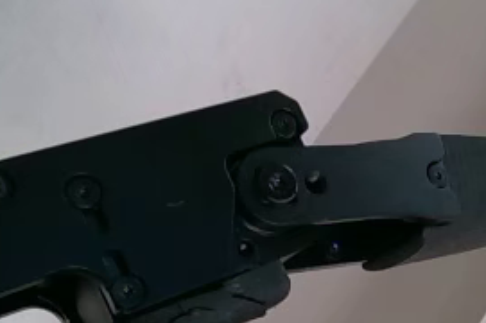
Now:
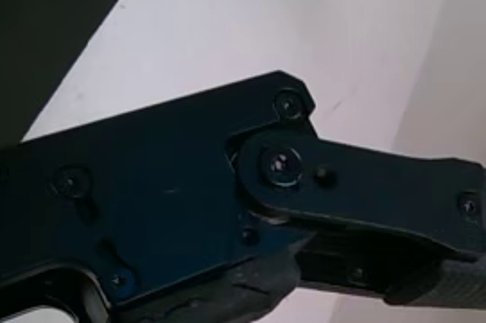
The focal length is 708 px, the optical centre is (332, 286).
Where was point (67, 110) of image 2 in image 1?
out of view
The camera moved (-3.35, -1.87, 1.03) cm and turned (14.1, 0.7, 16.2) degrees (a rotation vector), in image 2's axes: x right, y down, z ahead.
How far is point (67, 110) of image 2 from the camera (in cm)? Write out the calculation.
In image 1: out of view, so can't triangulate
Depth by eye ≈ 32.5 cm
